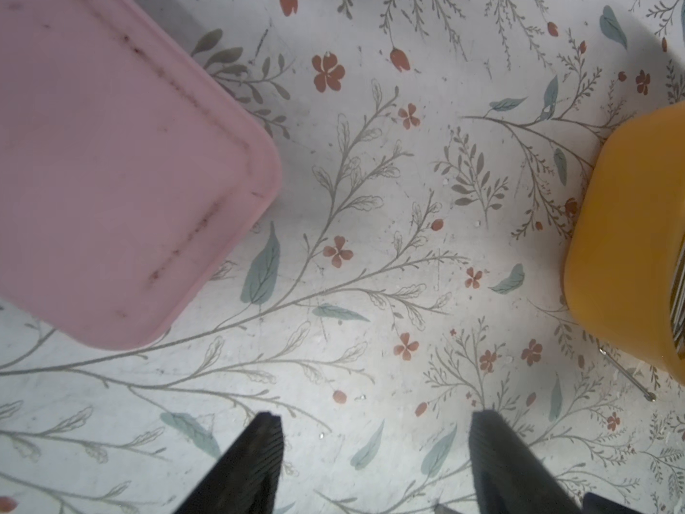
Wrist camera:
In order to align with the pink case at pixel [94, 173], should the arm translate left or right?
left

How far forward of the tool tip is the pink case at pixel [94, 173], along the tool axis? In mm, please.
35 millimeters

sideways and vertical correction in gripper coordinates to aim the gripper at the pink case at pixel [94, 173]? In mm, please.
85 millimeters left, then 61 millimeters up

